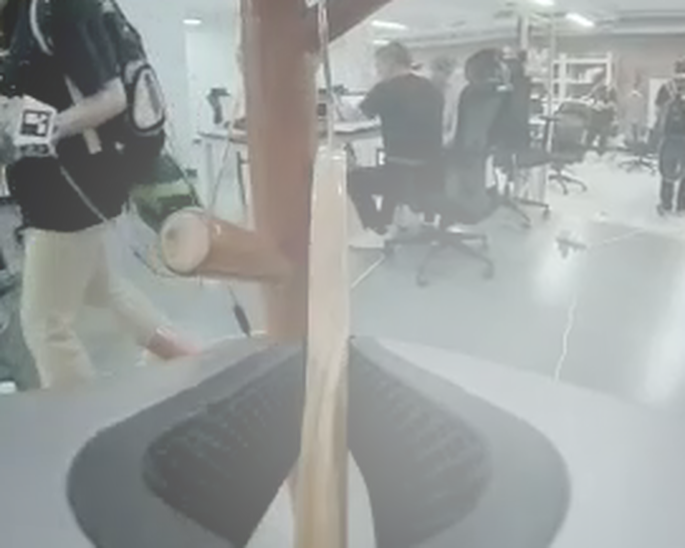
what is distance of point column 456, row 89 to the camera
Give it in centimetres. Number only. 173
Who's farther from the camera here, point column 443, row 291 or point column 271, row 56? point column 443, row 291
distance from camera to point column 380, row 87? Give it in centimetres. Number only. 191
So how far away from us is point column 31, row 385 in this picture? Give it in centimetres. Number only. 138
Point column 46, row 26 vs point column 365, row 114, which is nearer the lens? point column 46, row 26
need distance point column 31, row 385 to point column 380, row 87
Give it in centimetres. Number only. 221
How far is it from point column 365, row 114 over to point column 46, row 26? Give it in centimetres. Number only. 177
